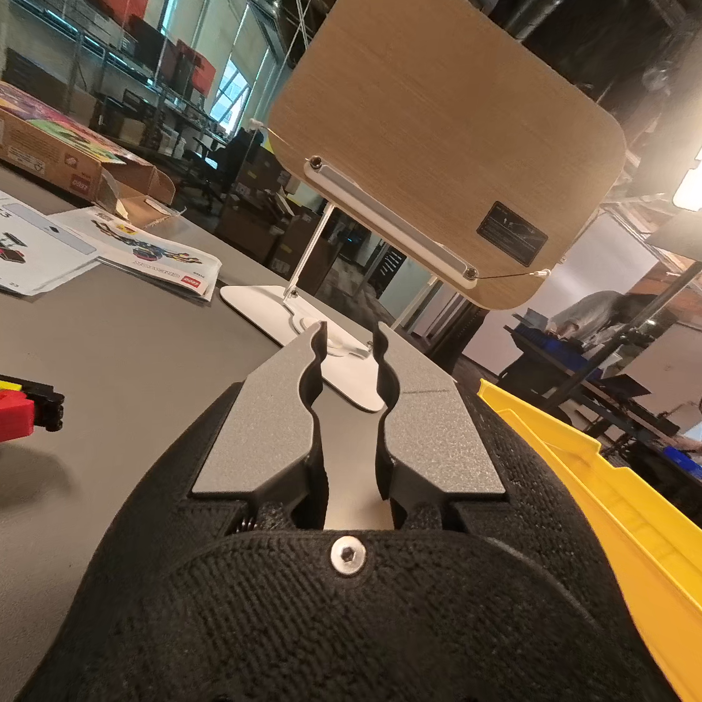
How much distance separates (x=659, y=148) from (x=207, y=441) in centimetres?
81.5

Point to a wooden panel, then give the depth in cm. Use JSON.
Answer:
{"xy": [437, 133], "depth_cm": 30.6}

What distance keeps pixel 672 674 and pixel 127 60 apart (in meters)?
4.517

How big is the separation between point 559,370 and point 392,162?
2.064 meters

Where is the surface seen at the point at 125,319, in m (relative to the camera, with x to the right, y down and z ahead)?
(-0.163, -0.023, 0.213)

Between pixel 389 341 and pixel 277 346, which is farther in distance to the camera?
pixel 277 346

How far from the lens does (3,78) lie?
2.305m

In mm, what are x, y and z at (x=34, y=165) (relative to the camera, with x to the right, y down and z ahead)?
(-311, -183, 289)

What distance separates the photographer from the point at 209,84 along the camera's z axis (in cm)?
413.2

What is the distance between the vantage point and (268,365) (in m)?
0.103

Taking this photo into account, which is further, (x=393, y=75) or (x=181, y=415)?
(x=393, y=75)

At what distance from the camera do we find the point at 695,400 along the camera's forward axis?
12.783ft

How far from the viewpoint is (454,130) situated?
0.307m

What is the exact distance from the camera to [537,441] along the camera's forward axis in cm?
18.3

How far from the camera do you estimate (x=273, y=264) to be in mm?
2685

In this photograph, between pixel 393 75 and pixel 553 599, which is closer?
pixel 553 599

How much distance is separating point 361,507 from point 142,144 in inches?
192.00

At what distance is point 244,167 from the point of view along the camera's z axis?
3.388 m

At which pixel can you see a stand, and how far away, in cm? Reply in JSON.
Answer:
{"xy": [265, 304], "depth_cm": 36.9}
